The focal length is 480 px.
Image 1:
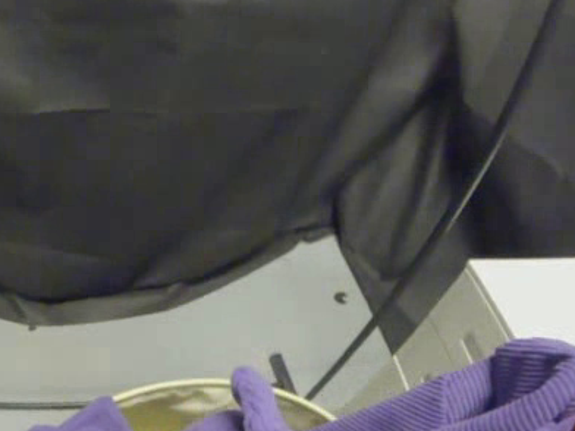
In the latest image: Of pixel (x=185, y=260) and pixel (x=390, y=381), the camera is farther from pixel (x=185, y=260).
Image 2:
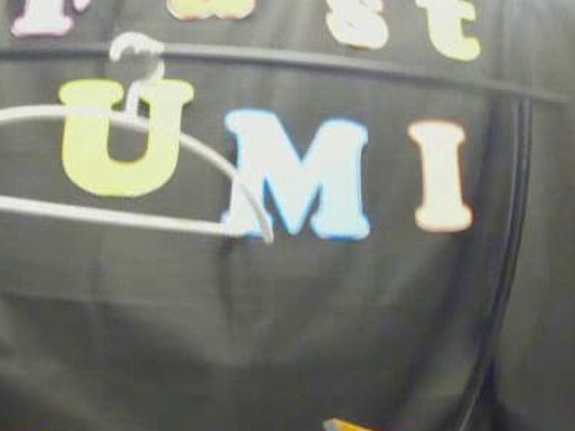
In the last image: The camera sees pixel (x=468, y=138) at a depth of 1093 mm.
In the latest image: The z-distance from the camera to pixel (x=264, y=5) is 1042 mm.
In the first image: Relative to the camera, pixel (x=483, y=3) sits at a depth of 845 mm.
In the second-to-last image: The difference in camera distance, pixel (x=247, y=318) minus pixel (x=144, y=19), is 542 mm.
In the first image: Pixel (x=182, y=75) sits 771 mm from the camera.
